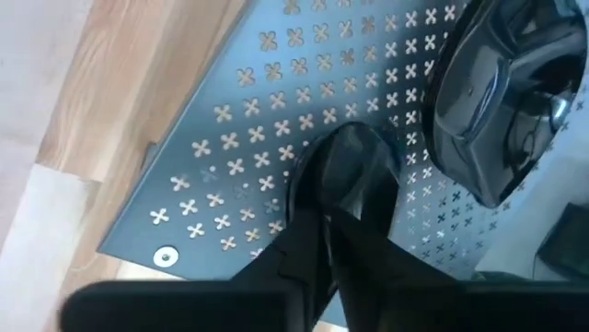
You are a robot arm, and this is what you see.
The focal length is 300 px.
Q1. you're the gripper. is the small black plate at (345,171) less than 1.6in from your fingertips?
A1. Yes.

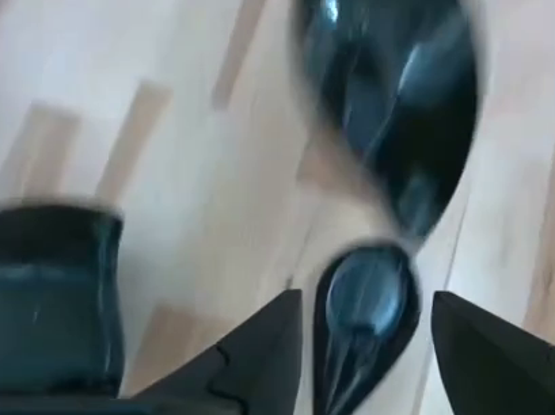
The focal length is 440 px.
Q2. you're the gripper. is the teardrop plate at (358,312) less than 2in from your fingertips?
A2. No.

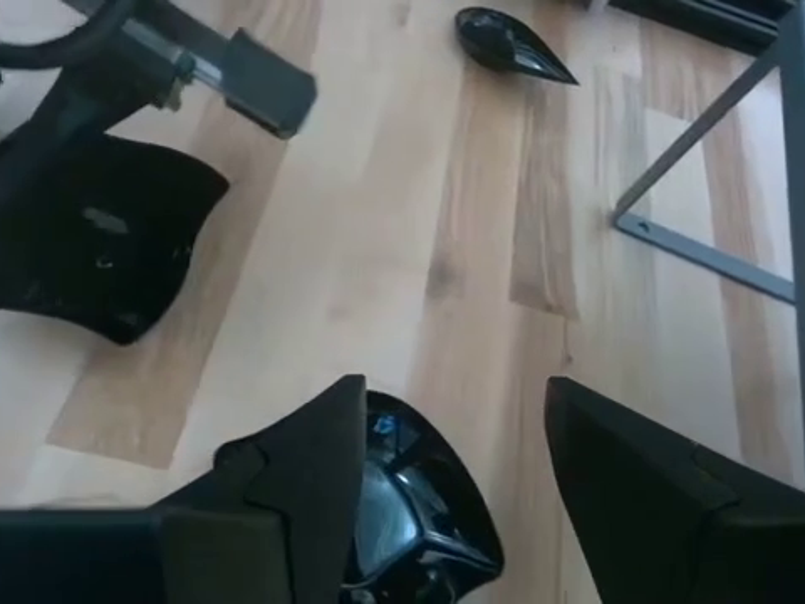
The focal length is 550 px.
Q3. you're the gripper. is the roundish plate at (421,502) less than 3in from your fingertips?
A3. No.

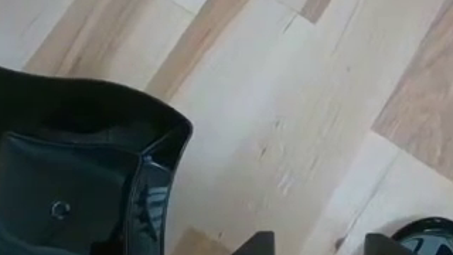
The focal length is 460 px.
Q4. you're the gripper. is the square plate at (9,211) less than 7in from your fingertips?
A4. Yes.

